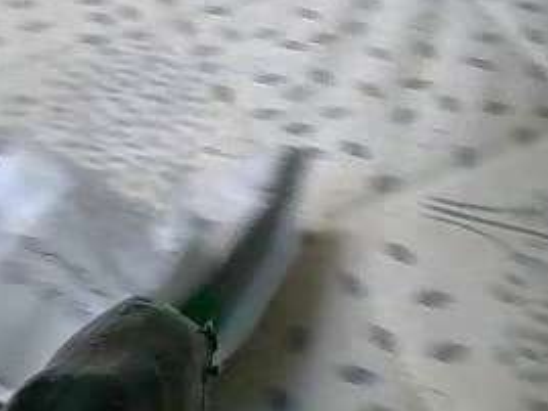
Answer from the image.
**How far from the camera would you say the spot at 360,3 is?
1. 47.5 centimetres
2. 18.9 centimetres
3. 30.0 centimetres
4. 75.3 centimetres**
3. 30.0 centimetres

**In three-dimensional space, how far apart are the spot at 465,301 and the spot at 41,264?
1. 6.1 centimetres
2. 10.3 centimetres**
2. 10.3 centimetres

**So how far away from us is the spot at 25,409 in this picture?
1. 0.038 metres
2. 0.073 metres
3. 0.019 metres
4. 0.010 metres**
2. 0.073 metres

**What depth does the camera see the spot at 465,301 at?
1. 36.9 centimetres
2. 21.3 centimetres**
2. 21.3 centimetres

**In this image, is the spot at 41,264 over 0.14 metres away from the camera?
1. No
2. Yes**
2. Yes

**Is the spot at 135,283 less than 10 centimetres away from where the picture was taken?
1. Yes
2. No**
2. No

